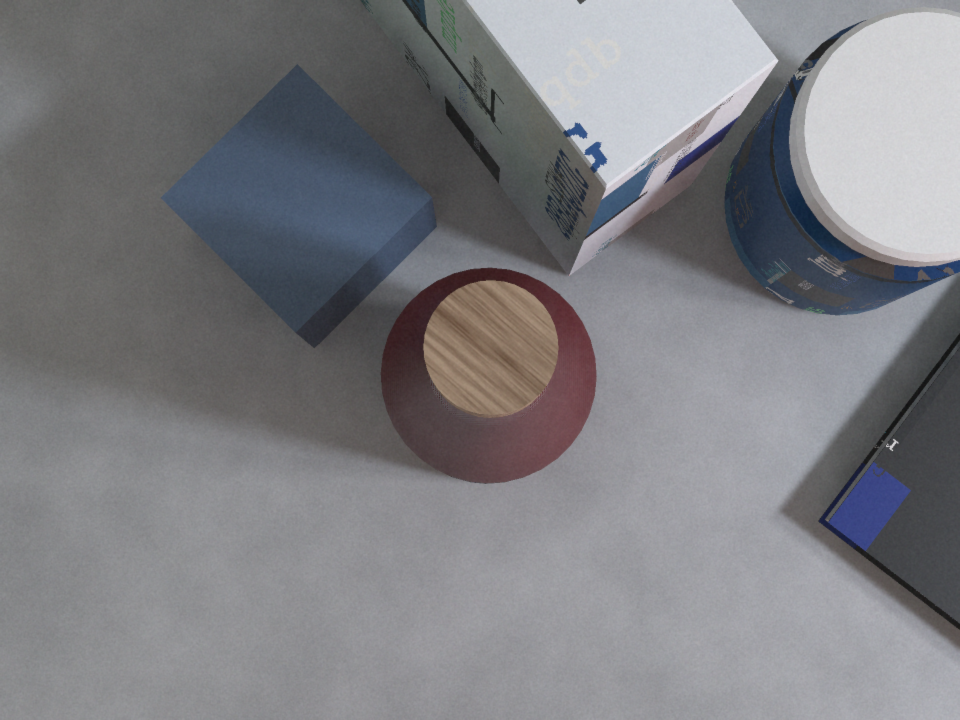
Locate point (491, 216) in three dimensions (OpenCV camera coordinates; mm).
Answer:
(4, -52, 608)

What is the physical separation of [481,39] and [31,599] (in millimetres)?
280

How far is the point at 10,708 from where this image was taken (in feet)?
1.950

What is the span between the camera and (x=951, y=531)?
22.88 inches

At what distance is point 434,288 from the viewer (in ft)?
1.511

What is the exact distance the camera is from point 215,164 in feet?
1.790

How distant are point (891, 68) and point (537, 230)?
0.157m

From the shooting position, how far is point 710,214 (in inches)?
23.92

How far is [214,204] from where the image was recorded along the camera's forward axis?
1.787ft

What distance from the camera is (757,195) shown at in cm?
53.6

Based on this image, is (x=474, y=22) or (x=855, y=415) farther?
(x=855, y=415)

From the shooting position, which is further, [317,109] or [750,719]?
[750,719]

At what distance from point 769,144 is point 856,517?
147 millimetres

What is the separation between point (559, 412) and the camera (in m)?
0.441

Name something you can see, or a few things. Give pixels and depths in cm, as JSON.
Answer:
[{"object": "bottle", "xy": [488, 375], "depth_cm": 37.2}]

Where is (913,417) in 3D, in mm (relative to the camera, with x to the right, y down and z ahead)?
(151, 20, 584)

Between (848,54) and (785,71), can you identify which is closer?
(848,54)

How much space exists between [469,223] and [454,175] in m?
0.018
